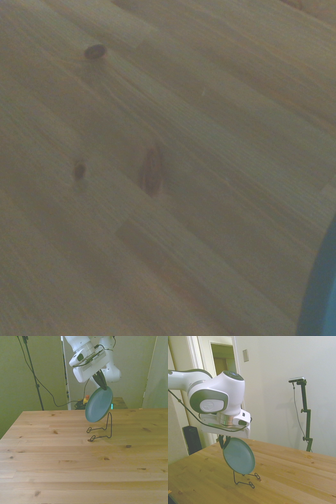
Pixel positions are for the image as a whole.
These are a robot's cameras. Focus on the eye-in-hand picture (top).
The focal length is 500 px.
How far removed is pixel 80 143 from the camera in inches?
20.27

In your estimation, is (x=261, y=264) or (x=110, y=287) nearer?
(x=261, y=264)

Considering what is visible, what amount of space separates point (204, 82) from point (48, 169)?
0.595 feet

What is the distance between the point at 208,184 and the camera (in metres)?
0.444

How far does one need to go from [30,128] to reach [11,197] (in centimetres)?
8.1

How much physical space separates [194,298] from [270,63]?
0.234 meters

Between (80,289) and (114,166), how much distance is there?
0.393 feet

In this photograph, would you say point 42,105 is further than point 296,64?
Yes

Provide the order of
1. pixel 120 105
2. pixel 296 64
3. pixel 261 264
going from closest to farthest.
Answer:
pixel 261 264
pixel 296 64
pixel 120 105

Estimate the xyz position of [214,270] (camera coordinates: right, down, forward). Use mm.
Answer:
(38, 84, 407)

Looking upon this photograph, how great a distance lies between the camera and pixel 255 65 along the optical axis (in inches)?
19.05

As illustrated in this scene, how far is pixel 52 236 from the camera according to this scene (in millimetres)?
477

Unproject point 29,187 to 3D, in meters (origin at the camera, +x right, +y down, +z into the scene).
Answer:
(-0.140, 0.019, 0.514)

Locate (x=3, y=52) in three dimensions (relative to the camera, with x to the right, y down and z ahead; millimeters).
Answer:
(-202, -142, 623)

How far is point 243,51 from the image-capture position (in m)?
0.496

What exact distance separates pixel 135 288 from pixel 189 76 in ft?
0.713

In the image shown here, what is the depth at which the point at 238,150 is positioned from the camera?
0.449 m

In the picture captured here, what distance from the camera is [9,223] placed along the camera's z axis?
1.646ft

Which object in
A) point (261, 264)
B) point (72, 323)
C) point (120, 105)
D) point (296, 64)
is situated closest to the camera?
point (261, 264)

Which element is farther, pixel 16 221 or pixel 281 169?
pixel 16 221

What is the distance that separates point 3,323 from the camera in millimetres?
454

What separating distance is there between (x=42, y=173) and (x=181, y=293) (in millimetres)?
200

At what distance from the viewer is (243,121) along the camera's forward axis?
1.511ft
